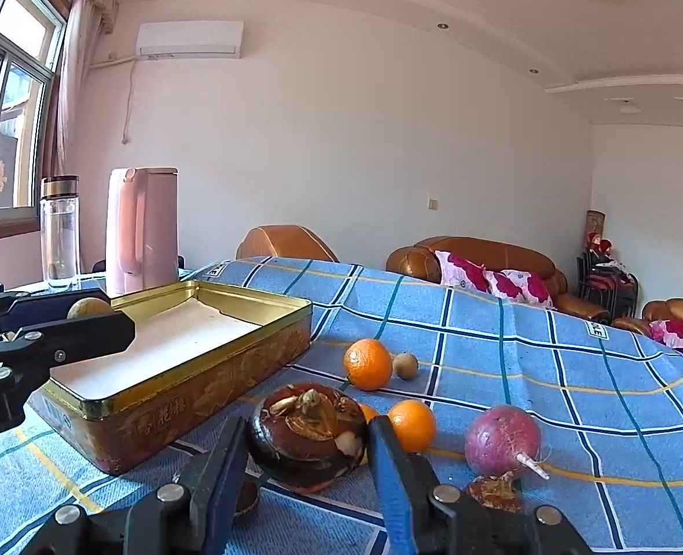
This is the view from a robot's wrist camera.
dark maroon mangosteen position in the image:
(308, 437)
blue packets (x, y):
Not in this picture.
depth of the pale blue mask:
Not found.
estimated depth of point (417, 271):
2.7m.
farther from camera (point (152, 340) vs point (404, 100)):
Point (404, 100).
